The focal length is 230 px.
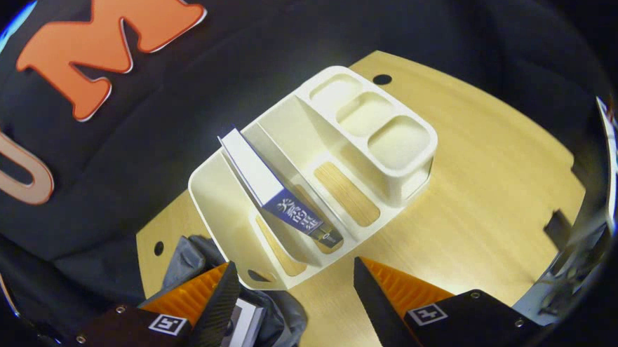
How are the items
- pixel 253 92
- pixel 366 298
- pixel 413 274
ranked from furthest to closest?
pixel 253 92
pixel 413 274
pixel 366 298

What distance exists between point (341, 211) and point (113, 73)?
21.63 inches

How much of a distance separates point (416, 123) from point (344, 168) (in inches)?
7.96

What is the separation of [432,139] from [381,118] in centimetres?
8.0

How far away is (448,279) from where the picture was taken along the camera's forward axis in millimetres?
270

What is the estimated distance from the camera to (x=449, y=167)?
1.209ft

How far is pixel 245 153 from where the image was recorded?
24.1cm

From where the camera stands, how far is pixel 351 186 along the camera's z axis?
432 millimetres

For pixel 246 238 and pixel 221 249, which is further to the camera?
pixel 246 238

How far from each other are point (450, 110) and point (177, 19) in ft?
2.01

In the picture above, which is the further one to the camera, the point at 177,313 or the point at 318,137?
the point at 318,137

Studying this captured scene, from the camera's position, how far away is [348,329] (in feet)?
0.93

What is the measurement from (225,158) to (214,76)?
236 millimetres

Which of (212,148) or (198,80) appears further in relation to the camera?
(212,148)

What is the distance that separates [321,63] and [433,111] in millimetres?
330

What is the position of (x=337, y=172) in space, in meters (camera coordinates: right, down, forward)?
(0.058, -0.002, 0.457)

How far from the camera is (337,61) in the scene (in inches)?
22.70

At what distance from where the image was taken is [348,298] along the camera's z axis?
316 millimetres

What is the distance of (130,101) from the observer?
0.34m

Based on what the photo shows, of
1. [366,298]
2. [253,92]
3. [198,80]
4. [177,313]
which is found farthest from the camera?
[253,92]

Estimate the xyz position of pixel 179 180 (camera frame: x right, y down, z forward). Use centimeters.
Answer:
(-38.0, 2.4, 58.6)

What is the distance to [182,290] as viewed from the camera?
0.09m

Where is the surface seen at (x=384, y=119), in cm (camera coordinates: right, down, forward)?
(10.8, -8.6, 30.1)
